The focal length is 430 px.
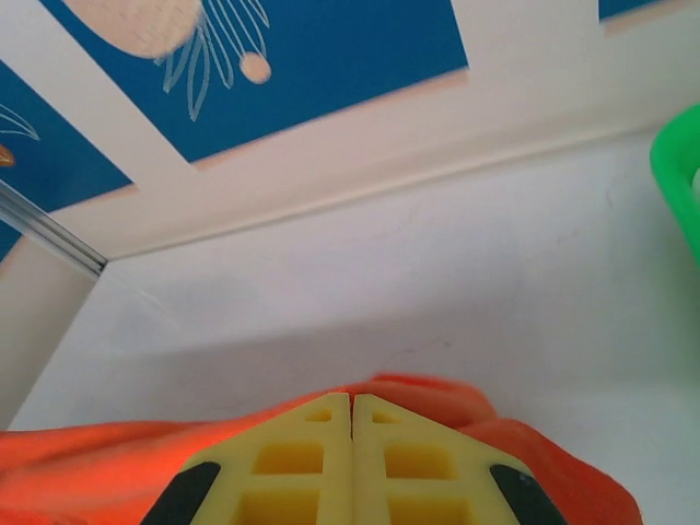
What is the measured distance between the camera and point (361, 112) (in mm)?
526

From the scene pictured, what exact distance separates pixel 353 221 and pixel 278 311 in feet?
0.522

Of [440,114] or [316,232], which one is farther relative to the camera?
[316,232]

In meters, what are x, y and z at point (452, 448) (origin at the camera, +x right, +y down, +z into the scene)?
(0.017, 0.030, 0.069)

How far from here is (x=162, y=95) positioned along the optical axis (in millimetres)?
552

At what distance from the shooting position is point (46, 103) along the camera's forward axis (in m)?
0.592

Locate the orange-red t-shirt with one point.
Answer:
[109, 470]

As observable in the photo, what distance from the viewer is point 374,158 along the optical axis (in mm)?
578

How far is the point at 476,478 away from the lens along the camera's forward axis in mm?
61

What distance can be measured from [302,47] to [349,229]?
0.755 feet

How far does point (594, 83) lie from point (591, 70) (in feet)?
0.053

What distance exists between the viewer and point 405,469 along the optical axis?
0.073 meters

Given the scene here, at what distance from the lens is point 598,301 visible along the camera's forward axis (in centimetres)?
37.8

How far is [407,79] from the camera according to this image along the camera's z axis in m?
0.482

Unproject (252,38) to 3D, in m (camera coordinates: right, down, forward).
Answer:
(-0.106, -0.248, 0.474)

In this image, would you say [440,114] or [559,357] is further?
[440,114]

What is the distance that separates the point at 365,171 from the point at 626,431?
0.421m
